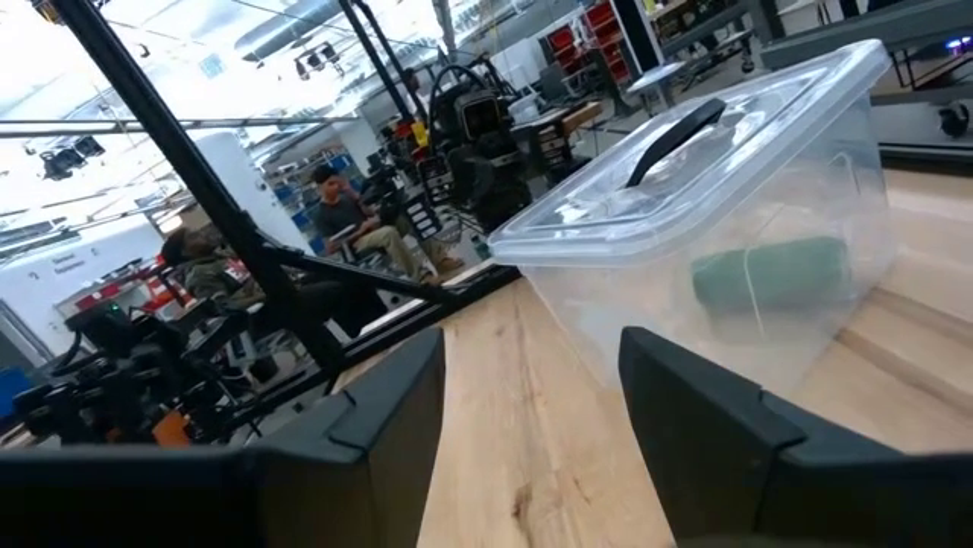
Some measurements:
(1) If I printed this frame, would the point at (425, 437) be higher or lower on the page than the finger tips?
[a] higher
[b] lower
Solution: b
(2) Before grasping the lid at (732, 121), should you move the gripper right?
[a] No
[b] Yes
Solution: b
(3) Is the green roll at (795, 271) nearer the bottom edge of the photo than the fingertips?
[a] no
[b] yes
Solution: a
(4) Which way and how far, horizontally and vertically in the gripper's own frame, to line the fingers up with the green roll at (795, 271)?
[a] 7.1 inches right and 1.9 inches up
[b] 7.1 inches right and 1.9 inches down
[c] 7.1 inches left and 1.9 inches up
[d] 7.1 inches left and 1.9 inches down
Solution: b
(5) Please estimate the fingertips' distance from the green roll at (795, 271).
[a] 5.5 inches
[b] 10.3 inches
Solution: b
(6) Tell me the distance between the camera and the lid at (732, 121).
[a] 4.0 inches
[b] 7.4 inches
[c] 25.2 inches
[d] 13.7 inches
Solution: d
